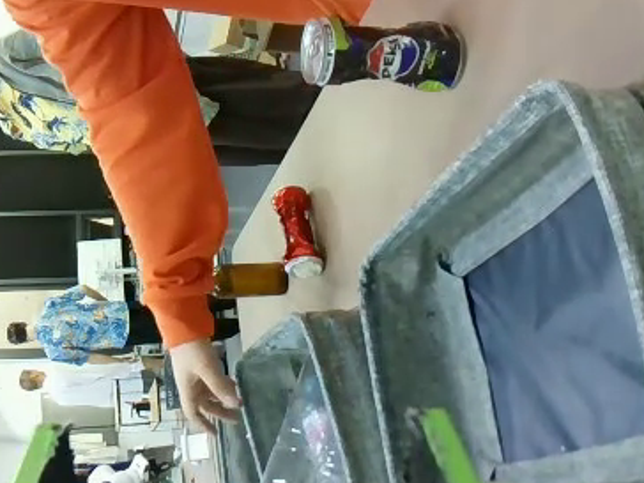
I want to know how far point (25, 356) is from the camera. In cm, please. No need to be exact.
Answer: About 498 centimeters
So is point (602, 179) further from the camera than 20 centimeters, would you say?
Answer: Yes
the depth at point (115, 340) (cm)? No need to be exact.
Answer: About 442 centimeters
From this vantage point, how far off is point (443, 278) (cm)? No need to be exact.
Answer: About 54 centimeters
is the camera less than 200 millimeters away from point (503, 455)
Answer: No
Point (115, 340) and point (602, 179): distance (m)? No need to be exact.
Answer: About 4.51 meters
